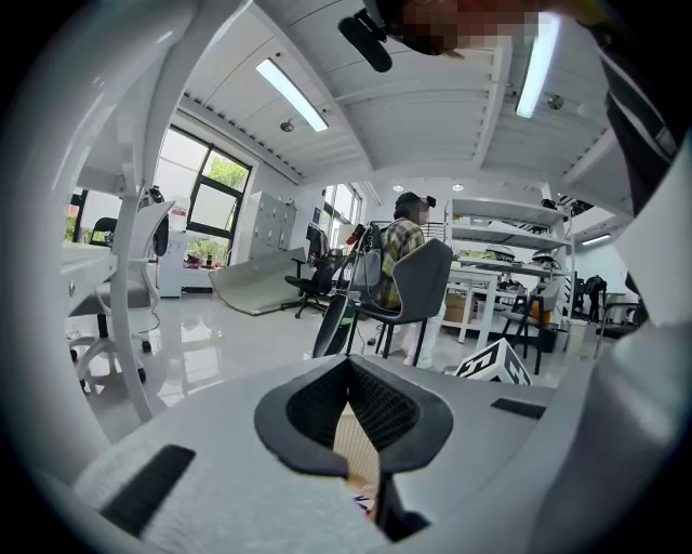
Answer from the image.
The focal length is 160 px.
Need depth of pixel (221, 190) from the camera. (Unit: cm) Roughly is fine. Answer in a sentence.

The distance between the lens and pixel (221, 190) is 243 cm.

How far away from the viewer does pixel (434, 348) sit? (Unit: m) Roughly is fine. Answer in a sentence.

The range from the camera to pixel (434, 348) is 1.46 m.

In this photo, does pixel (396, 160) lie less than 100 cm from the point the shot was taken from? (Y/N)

N

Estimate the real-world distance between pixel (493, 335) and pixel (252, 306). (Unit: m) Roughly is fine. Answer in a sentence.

Pixel (252, 306) lies at a distance from pixel (493, 335) of about 3.27 m.

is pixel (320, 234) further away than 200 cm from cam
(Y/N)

Y

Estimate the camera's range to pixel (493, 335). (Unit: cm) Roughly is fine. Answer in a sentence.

The camera is separated from pixel (493, 335) by 177 cm.

